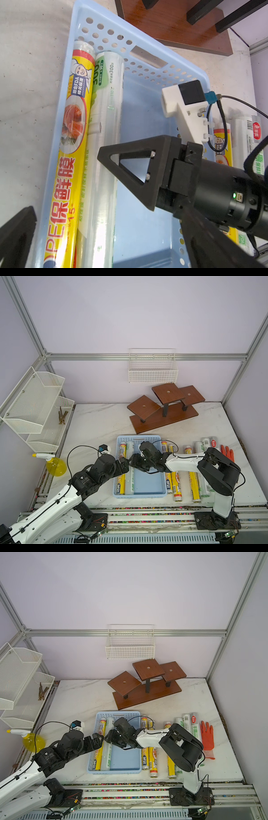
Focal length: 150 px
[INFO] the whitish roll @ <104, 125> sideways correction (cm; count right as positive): -1
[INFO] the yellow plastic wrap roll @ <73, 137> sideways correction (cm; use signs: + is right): -5
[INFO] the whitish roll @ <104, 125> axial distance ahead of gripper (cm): 12
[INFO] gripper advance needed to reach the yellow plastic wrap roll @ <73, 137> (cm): 10
